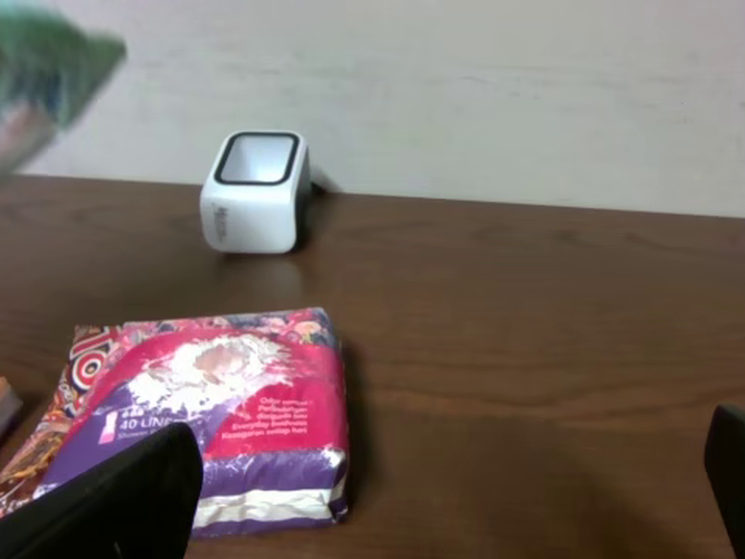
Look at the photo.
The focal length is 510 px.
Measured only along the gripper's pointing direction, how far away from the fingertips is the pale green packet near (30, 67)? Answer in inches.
6.7 in.
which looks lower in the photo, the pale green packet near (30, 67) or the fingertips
In the photo, the fingertips appear lower than the pale green packet near (30, 67).
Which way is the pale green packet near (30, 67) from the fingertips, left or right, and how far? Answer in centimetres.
My estimate is 18.5 cm to the left.
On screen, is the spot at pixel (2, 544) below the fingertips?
Yes.
